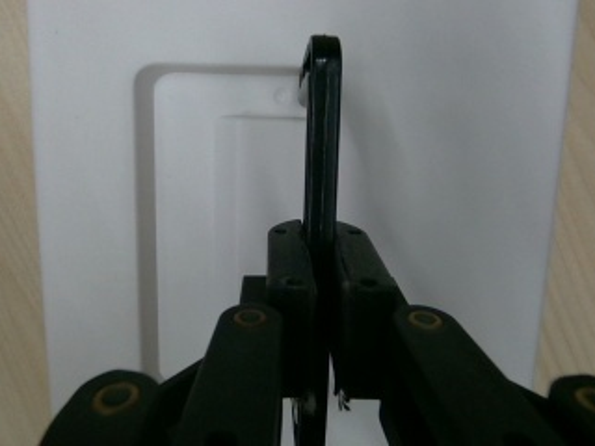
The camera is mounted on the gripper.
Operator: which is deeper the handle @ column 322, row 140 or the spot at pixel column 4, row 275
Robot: spot at pixel column 4, row 275
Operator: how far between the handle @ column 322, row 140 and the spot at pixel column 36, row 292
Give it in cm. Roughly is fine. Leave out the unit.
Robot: 17
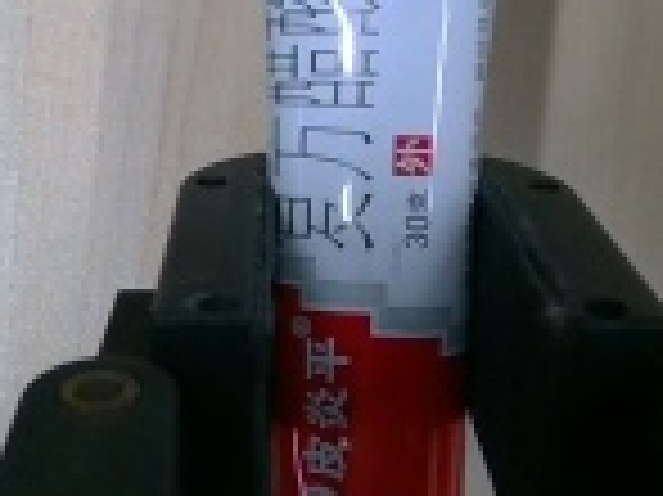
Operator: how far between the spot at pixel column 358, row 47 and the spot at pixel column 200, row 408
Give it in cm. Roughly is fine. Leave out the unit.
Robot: 3
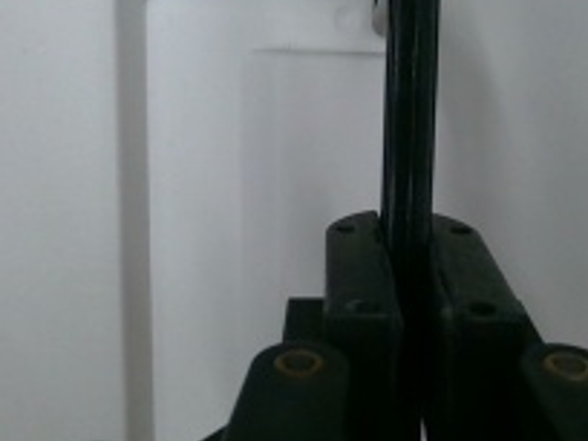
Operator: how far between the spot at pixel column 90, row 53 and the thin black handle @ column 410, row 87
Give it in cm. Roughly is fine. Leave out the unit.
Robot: 10
